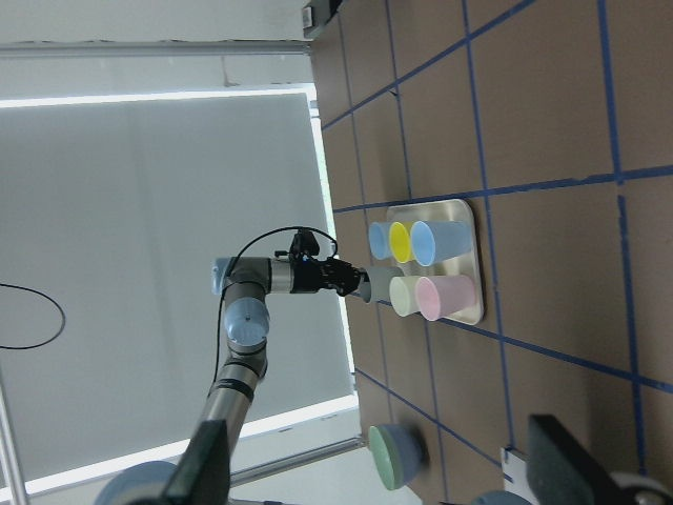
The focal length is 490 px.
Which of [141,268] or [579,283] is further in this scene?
[141,268]

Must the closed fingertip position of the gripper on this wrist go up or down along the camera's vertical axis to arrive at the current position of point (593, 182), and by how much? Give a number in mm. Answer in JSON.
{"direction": "up", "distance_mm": 142}

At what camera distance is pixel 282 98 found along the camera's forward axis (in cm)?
236.7

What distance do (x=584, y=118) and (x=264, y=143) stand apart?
192.3cm

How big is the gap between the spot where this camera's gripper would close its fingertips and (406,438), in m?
1.06

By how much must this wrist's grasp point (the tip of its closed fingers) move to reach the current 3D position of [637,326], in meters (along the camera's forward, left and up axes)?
(0.403, -0.334, -0.028)

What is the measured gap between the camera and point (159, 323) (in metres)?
2.27

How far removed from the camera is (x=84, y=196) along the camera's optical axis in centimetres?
215.3

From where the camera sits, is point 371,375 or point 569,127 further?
point 371,375

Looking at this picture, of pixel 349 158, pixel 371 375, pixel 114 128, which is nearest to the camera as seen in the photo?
pixel 349 158

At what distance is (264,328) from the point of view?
84.7 centimetres

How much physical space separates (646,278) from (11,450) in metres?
1.39

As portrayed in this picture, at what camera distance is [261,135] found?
2353 millimetres

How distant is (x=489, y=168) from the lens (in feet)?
2.50

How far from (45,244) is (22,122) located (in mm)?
526

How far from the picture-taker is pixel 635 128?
52.8 cm

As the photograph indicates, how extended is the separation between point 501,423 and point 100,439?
202.2 centimetres

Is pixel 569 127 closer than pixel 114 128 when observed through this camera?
Yes

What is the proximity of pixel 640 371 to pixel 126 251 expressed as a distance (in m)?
2.11

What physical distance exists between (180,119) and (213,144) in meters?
0.18

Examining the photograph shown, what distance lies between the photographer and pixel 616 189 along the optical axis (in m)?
0.56

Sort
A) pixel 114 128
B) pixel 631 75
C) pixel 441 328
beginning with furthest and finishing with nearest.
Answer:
1. pixel 114 128
2. pixel 441 328
3. pixel 631 75

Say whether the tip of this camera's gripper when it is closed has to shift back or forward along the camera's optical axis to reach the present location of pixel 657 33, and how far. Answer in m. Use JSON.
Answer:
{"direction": "forward", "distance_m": 0.328}

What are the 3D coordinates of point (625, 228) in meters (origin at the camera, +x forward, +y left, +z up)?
(0.559, -0.328, 0.027)

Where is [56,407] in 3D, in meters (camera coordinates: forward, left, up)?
(2.168, 1.257, -0.690)

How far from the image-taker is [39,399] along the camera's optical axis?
7.048 ft

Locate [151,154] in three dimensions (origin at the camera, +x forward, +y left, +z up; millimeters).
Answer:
(2221, 848, 447)
